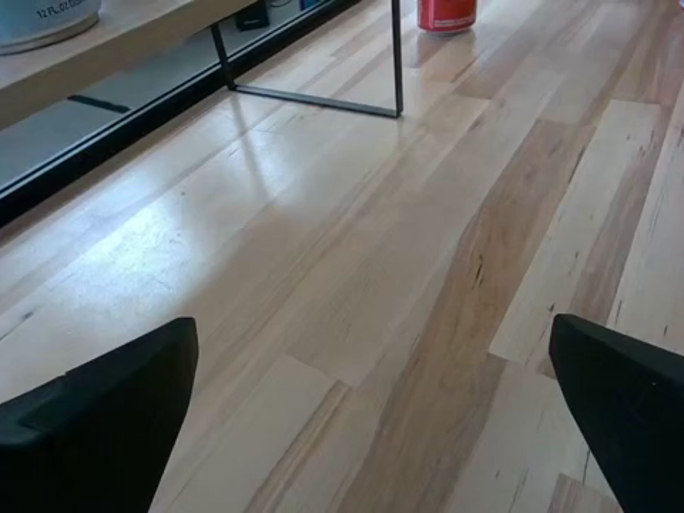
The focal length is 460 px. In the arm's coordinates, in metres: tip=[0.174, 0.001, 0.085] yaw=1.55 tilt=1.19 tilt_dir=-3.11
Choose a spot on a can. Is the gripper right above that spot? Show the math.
Can: pixel (4, 26)
Where the gripper would land: (389, 506)
Error right in the image ≈ -0.127 m
Error up in the image ≈ 0.115 m
Image right, in the arm's axes = (cos(yaw), sin(yaw)) = (cos(1.55), sin(1.55)) = (0.021, 1.000)
Image up, in the arm's axes = (-sin(yaw), cos(yaw)) = (-1.000, 0.021)
Move = error right * image right + error up * image up = -0.127 * (0.021, 1.000) + 0.115 * (-1.000, 0.021) = (-0.118, -0.125) m
Goal = tip + move = (0.174, 0.001) + (-0.118, -0.125) = (0.056, -0.124) m
Distance to move = sqrt((-0.118)^2 + (-0.125)^2) = 0.172 m
Lined up (within 0.02 m)? 0.172 >= 0.02, so no
